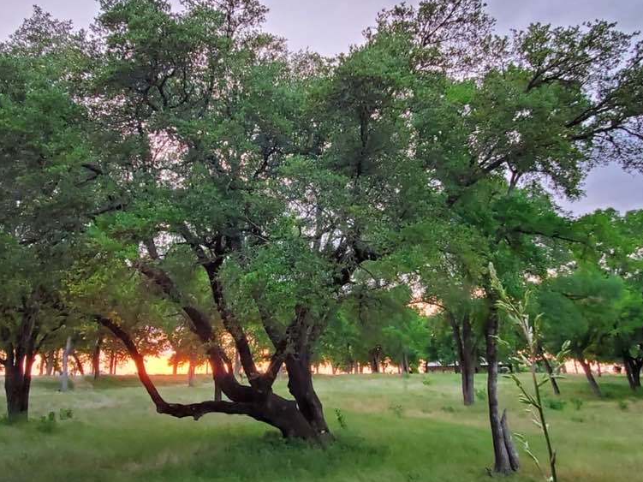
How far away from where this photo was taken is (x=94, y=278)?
12.3m

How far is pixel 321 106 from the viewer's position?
1305 cm

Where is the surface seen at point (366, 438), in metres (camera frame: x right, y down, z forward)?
(1.43, 6.40, 17.85)

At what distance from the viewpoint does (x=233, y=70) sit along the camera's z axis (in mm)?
13304

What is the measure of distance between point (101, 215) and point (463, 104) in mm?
9082

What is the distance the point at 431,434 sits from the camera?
1929 cm

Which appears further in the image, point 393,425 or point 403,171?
point 393,425

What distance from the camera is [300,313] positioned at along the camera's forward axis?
14.0 meters

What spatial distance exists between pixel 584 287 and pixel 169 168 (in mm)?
22437

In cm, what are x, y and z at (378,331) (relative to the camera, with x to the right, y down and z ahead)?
(195, 315, 1915)

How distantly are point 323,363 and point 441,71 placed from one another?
51.3 metres

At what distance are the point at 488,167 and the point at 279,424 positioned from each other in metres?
9.62

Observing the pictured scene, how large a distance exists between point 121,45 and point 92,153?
2602 mm

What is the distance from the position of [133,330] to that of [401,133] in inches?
492

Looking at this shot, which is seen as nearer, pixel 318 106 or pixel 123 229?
pixel 123 229

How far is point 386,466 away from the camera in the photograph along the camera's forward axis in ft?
46.7

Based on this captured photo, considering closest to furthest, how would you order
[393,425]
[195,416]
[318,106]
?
1. [318,106]
2. [195,416]
3. [393,425]

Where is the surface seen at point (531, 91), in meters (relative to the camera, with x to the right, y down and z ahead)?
(5.08, -3.66, 13.50)

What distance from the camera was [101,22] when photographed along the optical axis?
41.1 feet

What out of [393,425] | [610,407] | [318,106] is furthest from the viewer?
[610,407]

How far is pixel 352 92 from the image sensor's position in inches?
480

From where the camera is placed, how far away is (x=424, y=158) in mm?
13520

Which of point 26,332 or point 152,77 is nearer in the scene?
point 152,77
